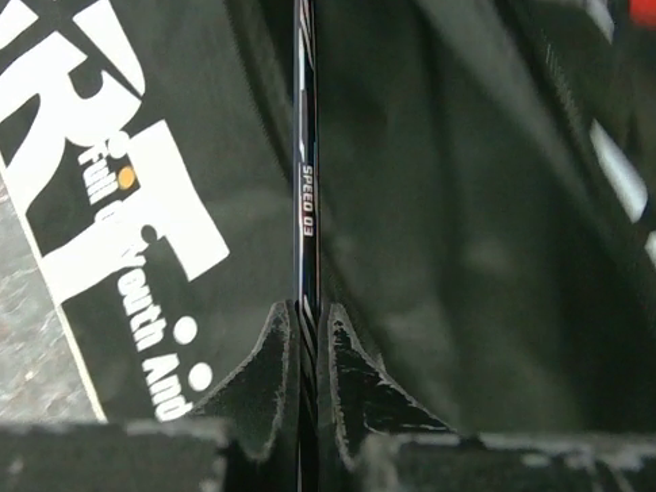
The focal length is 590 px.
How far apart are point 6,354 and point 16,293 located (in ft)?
0.119

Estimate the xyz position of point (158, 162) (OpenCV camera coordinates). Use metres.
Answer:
(-0.087, -0.043, 0.300)

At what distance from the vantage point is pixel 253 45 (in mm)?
288

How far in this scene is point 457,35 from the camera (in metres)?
0.257

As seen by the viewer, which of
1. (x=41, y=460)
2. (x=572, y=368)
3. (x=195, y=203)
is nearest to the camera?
(x=41, y=460)

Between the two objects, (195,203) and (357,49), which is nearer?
(357,49)

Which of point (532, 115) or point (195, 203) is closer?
point (532, 115)

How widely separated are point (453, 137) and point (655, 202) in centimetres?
8.4

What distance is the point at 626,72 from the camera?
0.784ft

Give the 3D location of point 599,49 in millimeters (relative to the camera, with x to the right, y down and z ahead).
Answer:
(112, -81, 241)

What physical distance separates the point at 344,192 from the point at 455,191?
5.0 centimetres

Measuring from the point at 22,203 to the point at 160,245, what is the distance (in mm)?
96

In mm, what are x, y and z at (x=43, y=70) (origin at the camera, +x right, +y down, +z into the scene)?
(-163, -100, 330)

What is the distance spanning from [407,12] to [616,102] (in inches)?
3.83

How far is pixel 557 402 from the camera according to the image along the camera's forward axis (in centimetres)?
23.7

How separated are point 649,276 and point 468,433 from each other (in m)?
0.097

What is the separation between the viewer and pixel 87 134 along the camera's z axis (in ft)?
1.037

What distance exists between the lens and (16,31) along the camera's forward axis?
1.116 feet

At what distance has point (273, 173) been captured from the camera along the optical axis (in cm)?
27.9

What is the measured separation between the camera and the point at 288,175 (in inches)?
10.88

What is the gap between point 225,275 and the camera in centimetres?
28.3

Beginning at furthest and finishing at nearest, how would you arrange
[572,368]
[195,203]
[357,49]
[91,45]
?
[91,45] → [195,203] → [357,49] → [572,368]

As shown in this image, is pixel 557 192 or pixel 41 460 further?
pixel 557 192
